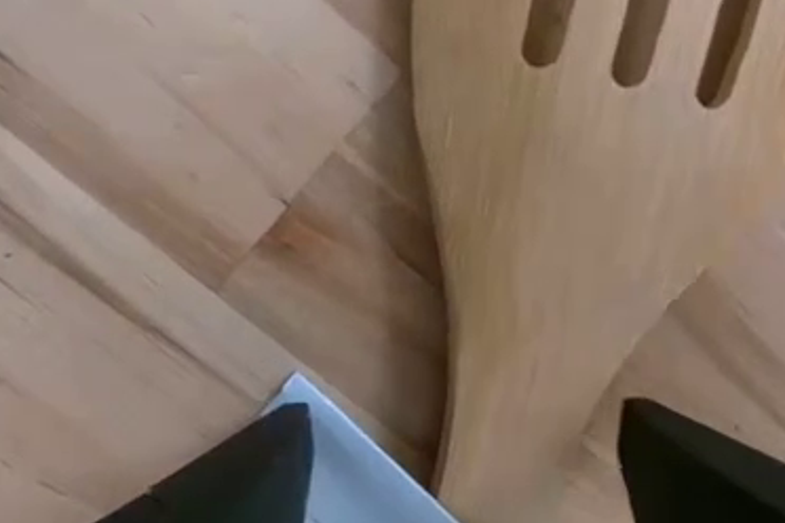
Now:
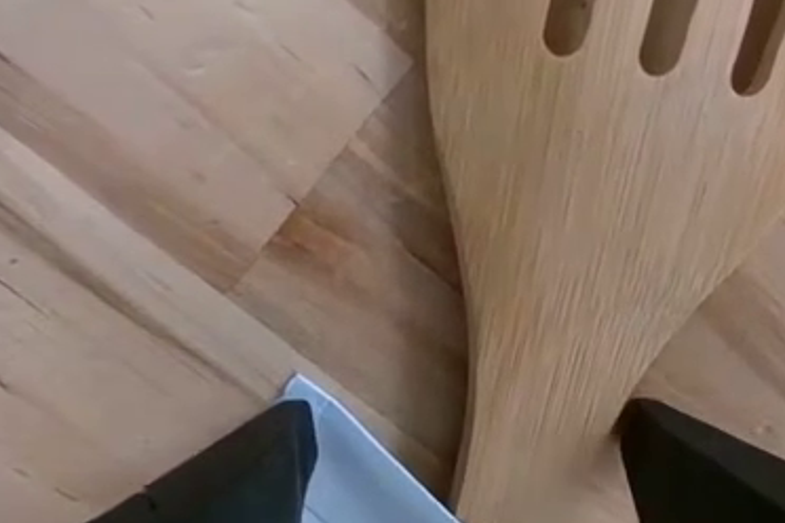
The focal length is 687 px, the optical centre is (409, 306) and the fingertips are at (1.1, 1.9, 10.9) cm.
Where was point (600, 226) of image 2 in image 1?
[575, 230]
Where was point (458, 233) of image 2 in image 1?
[440, 234]
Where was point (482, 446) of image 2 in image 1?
[462, 441]
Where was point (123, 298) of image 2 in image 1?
[115, 293]
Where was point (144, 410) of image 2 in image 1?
[135, 404]
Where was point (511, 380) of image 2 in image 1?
[490, 377]
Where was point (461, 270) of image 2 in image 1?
[442, 270]
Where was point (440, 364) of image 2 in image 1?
[419, 360]
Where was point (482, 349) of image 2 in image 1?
[461, 345]
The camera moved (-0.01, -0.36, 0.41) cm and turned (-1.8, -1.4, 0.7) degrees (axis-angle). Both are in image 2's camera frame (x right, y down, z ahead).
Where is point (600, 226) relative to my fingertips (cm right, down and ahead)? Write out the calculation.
Same point in image 1: (575, 230)
Lens distortion: small
With the camera's turn undone = (575, 230) rotated by (1.8, 1.4, -0.7) degrees = (593, 205)
Disparity in y = 205 - 226 = -21 px
Pixels from centre = 205 - 306 = -101 px
Depth = (focal length * move down - pixels from centre * move ahead) / disparity = (687 * (-0.36) - (-101) * 0.41) / (-21) = (-247.32 - (-41.41)) / (-21) = -205.91 / (-21) = 9.8 cm
Right of the camera = (x - centre x) * depth / focal length = (600 - 409) * 9.8 / 687 = 2.7 cm
Down from the camera = (y - centre y) * depth / focal length = (226 - 306) * 9.8 / 687 = -1.1 cm
Offset = (right, down, depth) - fingertips = (2.7, -1.1, 9.8) - (1.1, 1.9, 10.9) = (1.6, -3.0, -1.1) cm
Between the fingers? no
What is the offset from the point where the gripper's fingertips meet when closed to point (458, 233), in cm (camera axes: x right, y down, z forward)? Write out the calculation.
Same point in image 1: (440, 234)
Lens distortion: small
With the camera's turn undone = (440, 234) rotated by (1.8, 1.4, -0.7) degrees = (456, 212)
Disparity in y = 212 - 233 = -21 px
Pixels from centre = 212 - 306 = -94 px
Depth = (focal length * move down - pixels from centre * move ahead) / disparity = (687 * (-0.36) - (-94) * 0.41) / (-21) = (-247.32 - (-38.54)) / (-21) = -208.78 / (-21) = 9.9 cm
Right of the camera = (x - centre x) * depth / focal length = (458 - 409) * 9.9 / 687 = 0.7 cm
Down from the camera = (y - centre y) * depth / focal length = (233 - 306) * 9.9 / 687 = -1.1 cm
Offset = (right, down, depth) - fingertips = (0.7, -1.1, 9.9) - (1.1, 1.9, 10.9) = (-0.4, -3.0, -1.0) cm
Between the fingers? no
